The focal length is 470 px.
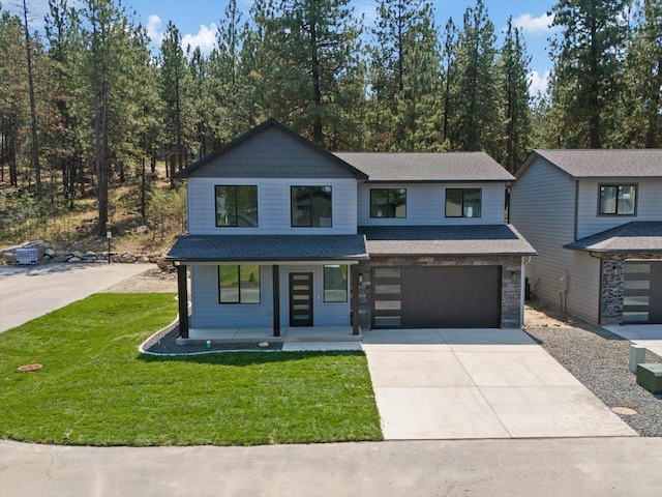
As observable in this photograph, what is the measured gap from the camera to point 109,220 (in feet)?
114

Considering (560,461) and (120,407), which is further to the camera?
(120,407)

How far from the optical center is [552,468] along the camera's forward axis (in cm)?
716

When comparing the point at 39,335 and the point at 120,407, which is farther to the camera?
the point at 39,335

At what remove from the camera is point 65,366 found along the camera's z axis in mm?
11781

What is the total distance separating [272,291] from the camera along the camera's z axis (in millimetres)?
14633

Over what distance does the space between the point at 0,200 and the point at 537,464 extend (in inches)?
1733

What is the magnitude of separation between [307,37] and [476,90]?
12861mm

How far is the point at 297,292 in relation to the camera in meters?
14.8

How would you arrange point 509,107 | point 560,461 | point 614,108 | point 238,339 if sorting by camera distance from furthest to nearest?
point 509,107 > point 614,108 > point 238,339 > point 560,461

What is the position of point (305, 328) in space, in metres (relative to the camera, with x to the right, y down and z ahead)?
(-0.79, 2.49, 14.60)

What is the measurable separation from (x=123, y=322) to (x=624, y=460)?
14650 mm

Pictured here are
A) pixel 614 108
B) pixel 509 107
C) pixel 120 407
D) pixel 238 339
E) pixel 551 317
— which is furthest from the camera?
pixel 509 107

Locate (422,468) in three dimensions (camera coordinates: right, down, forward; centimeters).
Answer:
(140, 335, 717)

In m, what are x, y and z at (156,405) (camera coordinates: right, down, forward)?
(-3.41, 3.07, 9.22)

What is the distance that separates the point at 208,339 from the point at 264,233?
148 inches

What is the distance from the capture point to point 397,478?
6902 mm

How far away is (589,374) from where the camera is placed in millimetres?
10977

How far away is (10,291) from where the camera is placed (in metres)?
20.8

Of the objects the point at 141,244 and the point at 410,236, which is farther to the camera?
the point at 141,244

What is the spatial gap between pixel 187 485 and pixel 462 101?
31.5m

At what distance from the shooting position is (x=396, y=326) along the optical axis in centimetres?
1519

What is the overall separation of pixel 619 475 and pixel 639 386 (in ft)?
13.3
